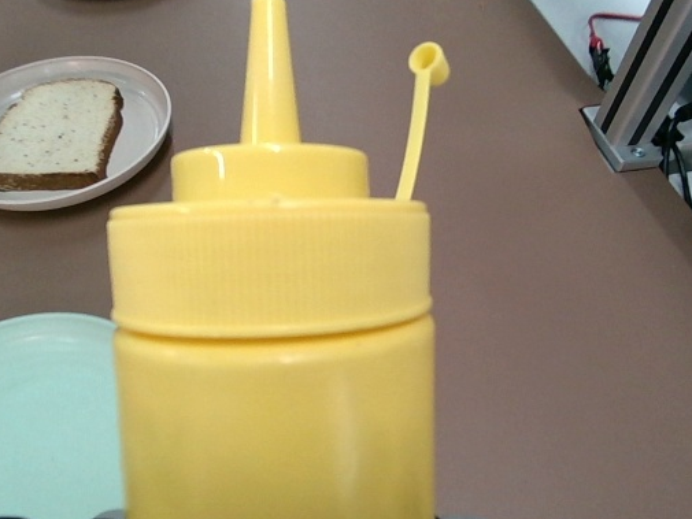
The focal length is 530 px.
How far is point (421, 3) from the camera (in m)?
0.626
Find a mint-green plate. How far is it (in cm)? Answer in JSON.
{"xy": [7, 414], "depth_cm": 31.5}
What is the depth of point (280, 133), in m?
0.088
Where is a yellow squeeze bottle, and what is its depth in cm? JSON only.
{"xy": [274, 352], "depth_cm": 6.9}
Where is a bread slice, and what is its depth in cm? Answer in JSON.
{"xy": [52, 140], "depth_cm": 45.0}
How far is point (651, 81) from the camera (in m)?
0.416
